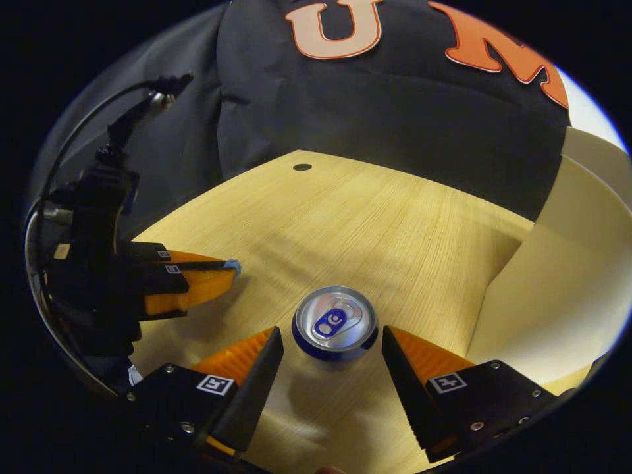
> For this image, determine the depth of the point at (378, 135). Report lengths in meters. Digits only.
0.457
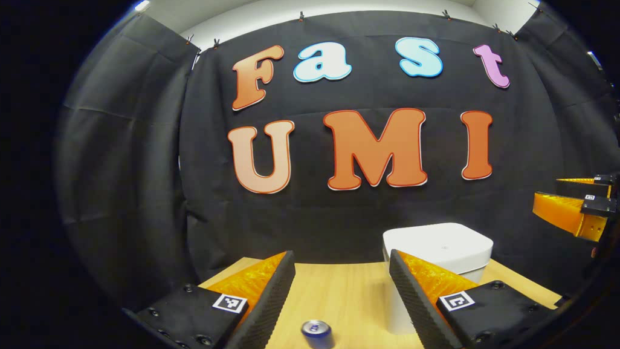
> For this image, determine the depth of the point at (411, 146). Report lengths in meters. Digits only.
0.599
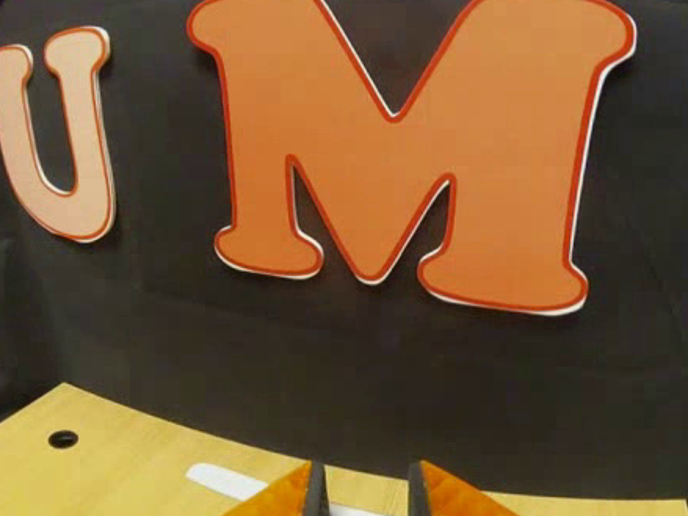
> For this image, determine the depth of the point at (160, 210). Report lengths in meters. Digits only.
0.473
